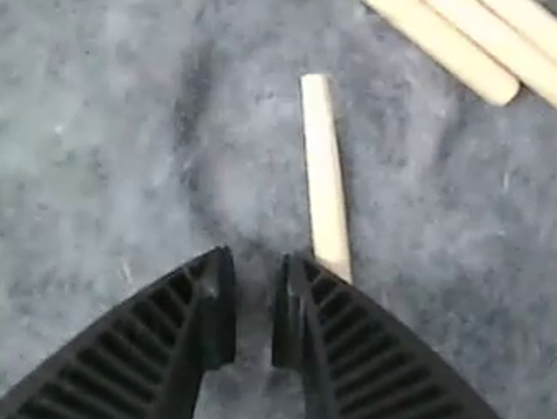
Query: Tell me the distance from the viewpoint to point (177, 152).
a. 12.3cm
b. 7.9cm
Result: a
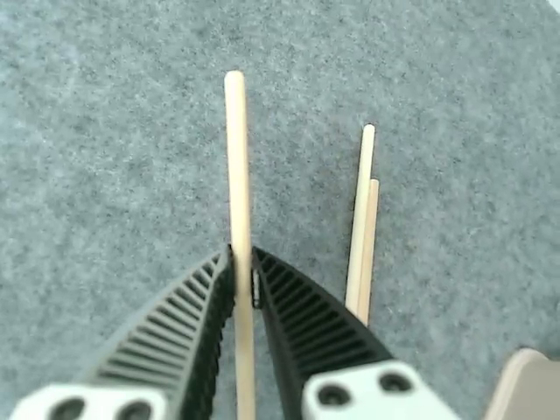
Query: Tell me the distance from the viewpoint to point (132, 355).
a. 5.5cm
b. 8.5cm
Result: b
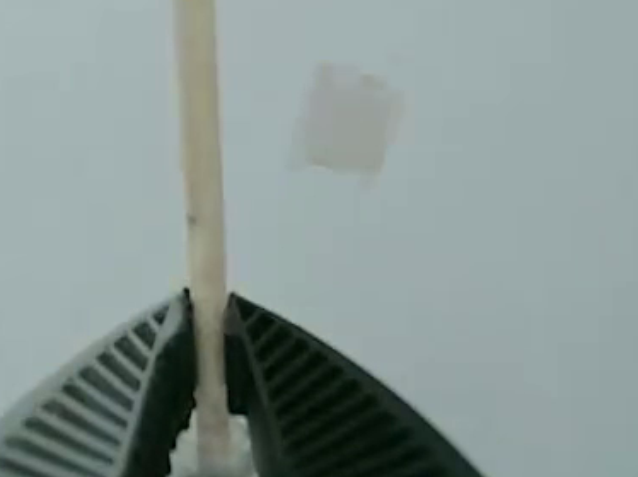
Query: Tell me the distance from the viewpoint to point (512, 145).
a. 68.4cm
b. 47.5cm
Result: b
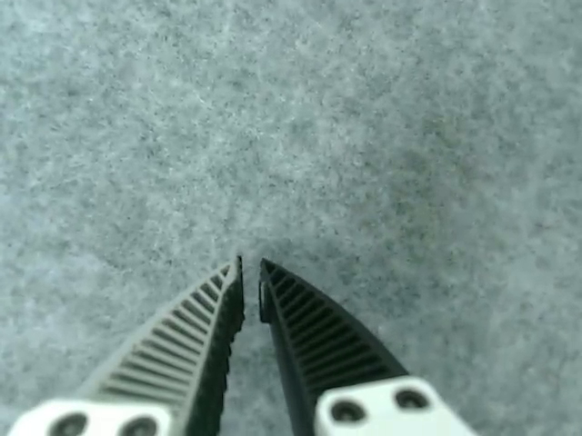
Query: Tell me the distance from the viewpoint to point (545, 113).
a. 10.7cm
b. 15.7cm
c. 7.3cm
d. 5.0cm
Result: b
